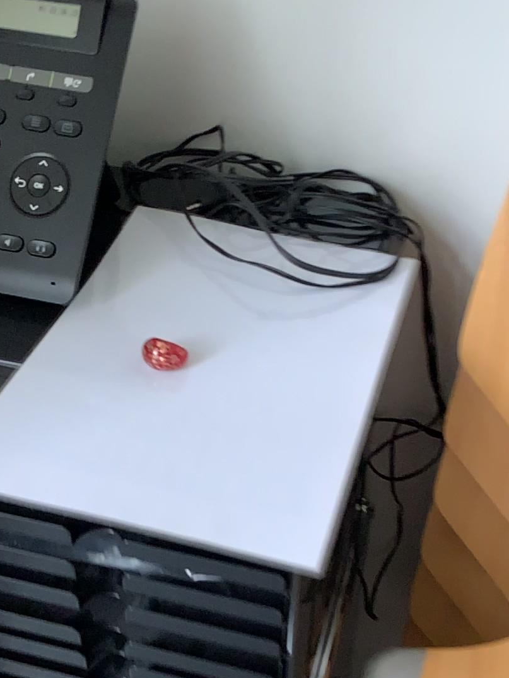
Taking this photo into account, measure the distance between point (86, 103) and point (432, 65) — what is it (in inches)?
9.6

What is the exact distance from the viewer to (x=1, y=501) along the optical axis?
22.2 inches

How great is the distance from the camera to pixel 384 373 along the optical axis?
0.85 metres

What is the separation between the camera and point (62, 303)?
0.66 metres

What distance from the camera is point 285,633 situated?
96 cm

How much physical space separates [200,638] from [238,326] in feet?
0.65

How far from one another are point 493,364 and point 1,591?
0.37 m

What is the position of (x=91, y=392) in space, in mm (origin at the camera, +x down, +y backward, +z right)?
(32, -593, -96)

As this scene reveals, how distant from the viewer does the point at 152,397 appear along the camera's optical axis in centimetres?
59

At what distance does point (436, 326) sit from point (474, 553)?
0.63ft

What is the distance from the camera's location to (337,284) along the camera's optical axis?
0.69 metres

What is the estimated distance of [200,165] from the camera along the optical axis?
0.76 metres

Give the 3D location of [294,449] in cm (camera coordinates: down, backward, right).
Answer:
(6, -56, 2)

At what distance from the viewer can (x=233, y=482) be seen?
0.54 meters

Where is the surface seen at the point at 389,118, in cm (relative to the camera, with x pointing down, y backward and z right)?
(-16, -76, 10)

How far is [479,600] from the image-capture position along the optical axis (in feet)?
2.86
